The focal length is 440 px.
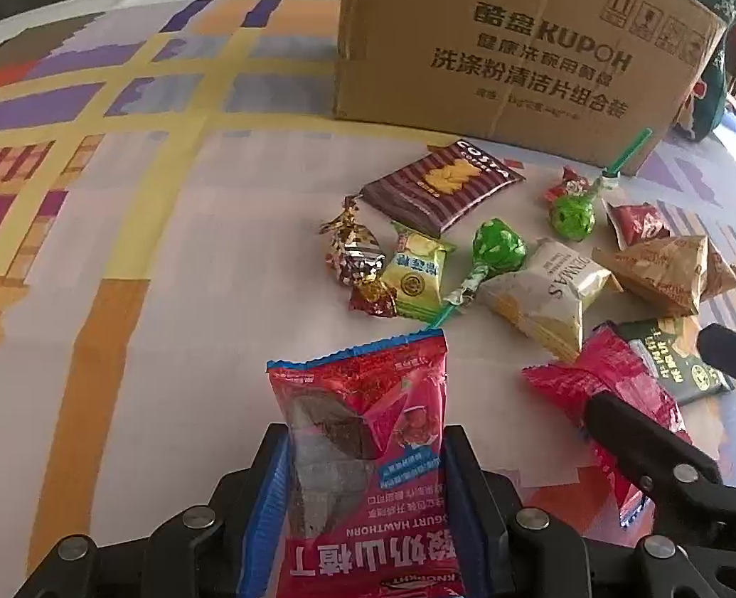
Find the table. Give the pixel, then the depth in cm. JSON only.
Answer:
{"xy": [86, 269], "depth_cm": 16.7}

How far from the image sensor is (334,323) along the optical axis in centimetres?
16.8

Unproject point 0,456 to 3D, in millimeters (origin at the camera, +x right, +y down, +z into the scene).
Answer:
(-138, 56, 113)

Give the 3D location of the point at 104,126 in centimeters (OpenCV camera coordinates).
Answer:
(-17.1, -11.5, 23.3)

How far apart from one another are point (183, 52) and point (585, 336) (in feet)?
1.20

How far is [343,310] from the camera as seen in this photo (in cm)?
17.2

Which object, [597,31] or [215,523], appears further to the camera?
[597,31]

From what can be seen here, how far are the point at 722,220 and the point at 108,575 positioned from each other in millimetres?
440

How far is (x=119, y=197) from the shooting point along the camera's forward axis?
0.640ft

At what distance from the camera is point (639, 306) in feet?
0.65

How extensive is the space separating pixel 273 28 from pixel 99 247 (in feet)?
0.98

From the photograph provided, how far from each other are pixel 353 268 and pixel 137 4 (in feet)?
1.76

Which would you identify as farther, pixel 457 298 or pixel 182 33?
pixel 182 33

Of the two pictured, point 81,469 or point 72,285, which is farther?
point 72,285

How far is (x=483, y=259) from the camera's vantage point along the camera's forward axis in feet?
0.60

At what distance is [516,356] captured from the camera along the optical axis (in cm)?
17.1

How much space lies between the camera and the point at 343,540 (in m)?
0.10

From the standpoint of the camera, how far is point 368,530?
9.9 cm
